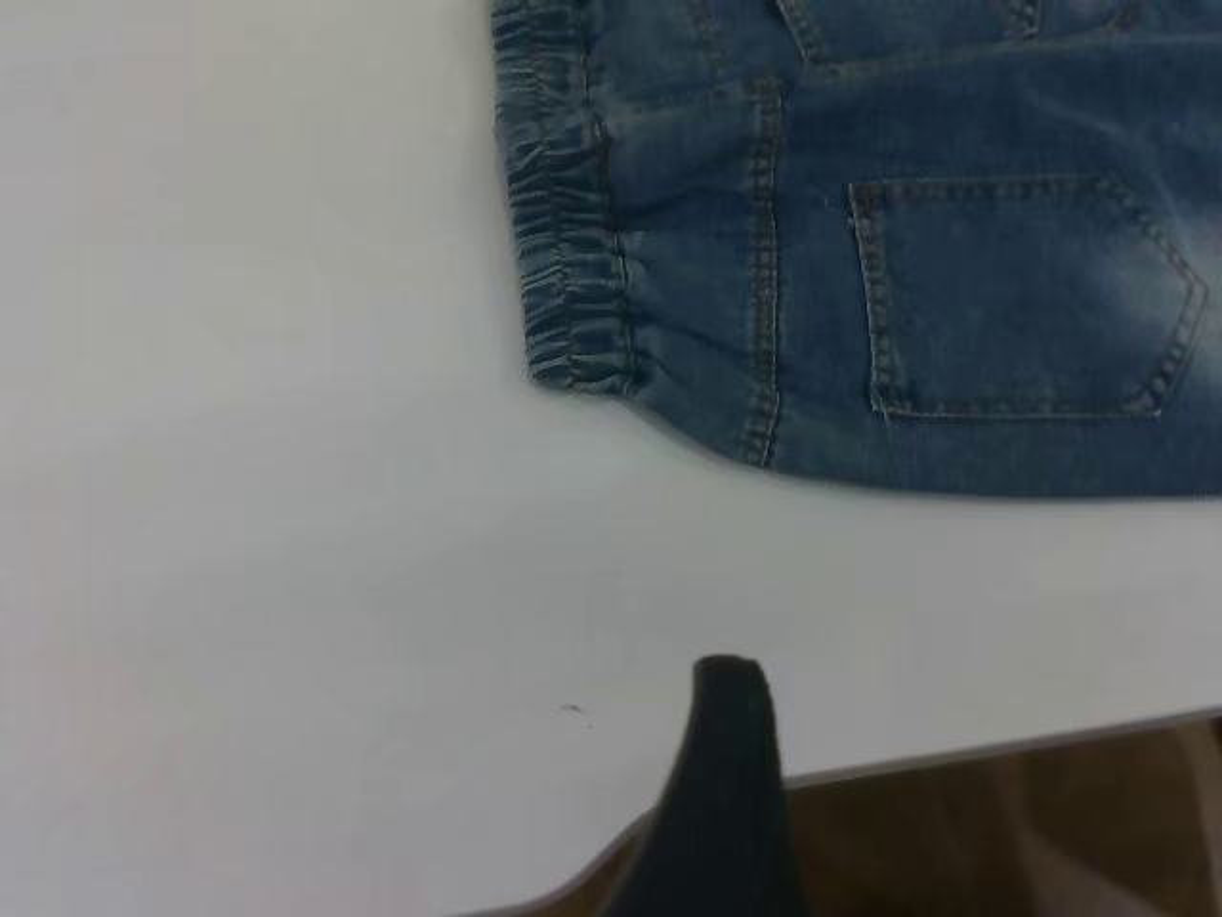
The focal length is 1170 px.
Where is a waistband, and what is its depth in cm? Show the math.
Position in the image: (548, 128)
Edges: (510, 202), (610, 188)
Span in the image = sqrt((610 - 510)^2 + (202 - 188)^2) = 101 px
Actual span ≈ 4.1 cm
Distance = focal length * actual span / span in the image = 1170 * 4.1 / 101 = 47.5 cm
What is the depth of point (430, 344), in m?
0.469
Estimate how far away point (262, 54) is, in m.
0.543
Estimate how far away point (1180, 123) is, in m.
0.491
